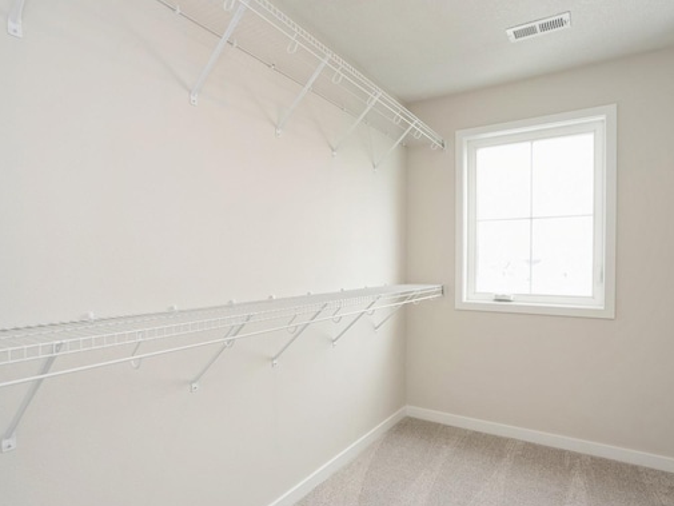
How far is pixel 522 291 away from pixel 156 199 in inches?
90.7

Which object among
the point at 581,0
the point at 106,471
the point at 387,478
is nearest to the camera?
the point at 106,471

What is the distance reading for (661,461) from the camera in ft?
7.03

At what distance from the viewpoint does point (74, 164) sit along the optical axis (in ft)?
3.89

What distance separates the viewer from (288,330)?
1.92 m

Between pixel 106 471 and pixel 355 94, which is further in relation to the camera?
pixel 355 94

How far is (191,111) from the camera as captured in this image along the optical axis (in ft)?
4.90

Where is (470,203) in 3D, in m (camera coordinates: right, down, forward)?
(0.96, -0.35, 2.87)

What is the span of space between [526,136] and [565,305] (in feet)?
3.68

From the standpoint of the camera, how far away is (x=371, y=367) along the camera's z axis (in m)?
2.59

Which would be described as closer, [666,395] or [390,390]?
[666,395]

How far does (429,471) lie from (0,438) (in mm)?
1911

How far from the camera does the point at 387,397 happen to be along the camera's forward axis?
278 cm

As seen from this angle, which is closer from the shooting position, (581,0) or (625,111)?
(581,0)

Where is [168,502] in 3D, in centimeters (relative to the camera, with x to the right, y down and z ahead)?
(-57, 85, 140)

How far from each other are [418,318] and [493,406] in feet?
2.53

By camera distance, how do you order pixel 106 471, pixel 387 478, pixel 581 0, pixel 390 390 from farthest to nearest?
1. pixel 390 390
2. pixel 387 478
3. pixel 581 0
4. pixel 106 471

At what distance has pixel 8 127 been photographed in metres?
1.07

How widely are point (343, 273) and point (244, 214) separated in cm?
78

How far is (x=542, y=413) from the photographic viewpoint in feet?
8.19

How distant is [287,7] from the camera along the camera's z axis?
1.85 metres

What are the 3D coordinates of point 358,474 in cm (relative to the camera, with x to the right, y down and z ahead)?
(12, 120, 217)

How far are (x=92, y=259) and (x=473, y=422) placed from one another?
250 cm
